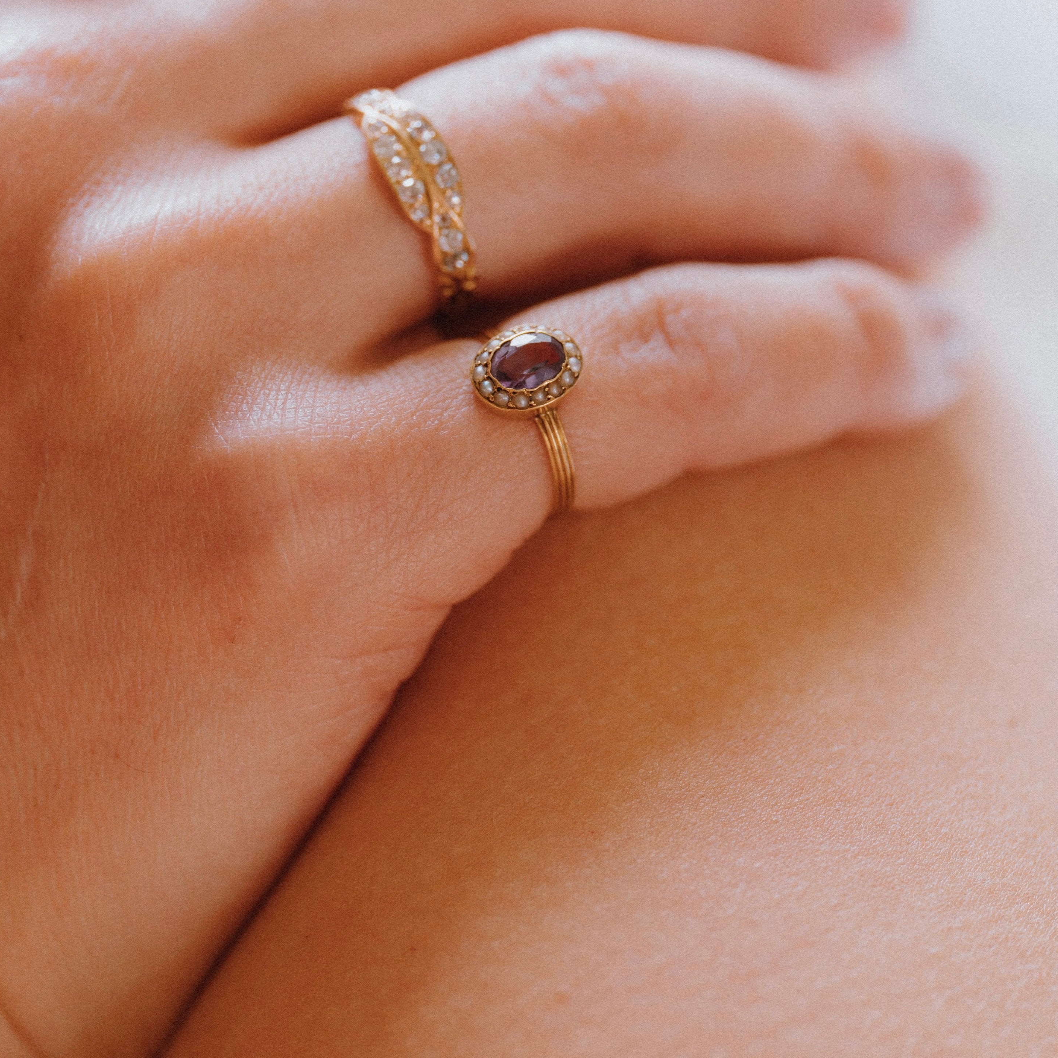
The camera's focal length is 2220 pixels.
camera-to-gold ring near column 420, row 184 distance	179 millimetres
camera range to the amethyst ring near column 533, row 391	173 millimetres
